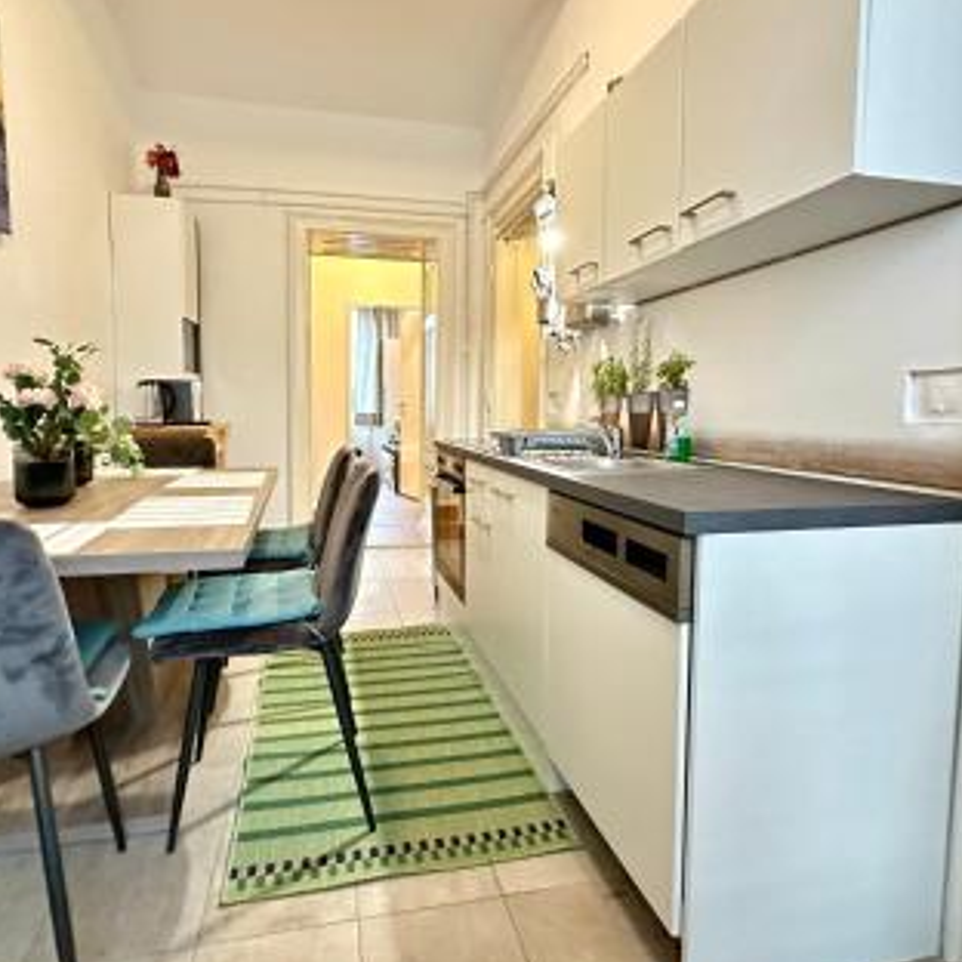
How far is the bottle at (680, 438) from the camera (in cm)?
208.1
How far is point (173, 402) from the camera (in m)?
3.678
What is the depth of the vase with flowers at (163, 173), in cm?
367.2
